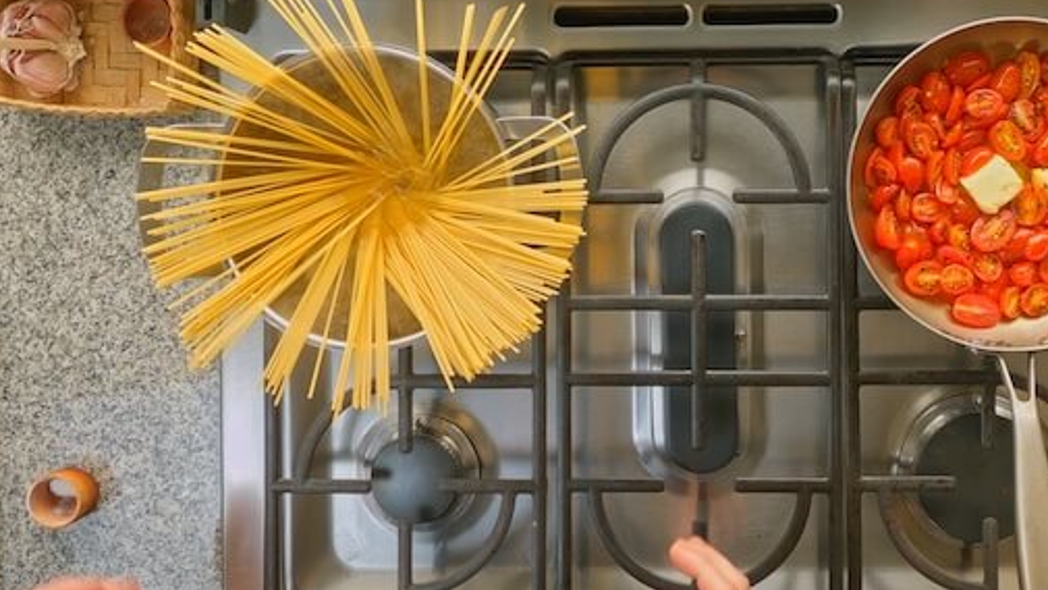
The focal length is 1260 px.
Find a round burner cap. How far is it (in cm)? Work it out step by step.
Location: (414, 480)
Edge pixels: (372, 487), (461, 472)
Size in pixels = sqrt((461 - 372)^2 + (487 - 472)^2) = 90 px
Actual size ≈ 7.1 cm
Depth = focal length * actual size / size in pixels = 1260 * 7.1 / 90 = 99.4 cm
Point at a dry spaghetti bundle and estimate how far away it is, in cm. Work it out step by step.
Location: (360, 200)
Edge pixels: (148, 158), (575, 237)
Size in pixels = sqrt((575 - 148)^2 + (237 - 158)^2) = 434 px
Actual size ≈ 29.7 cm
Depth = focal length * actual size / size in pixels = 1260 * 29.7 / 434 = 86.2 cm
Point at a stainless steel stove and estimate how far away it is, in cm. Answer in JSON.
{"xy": [714, 374], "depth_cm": 97.8}
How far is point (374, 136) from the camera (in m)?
0.859
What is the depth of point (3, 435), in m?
1.059
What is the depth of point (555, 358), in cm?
100.2
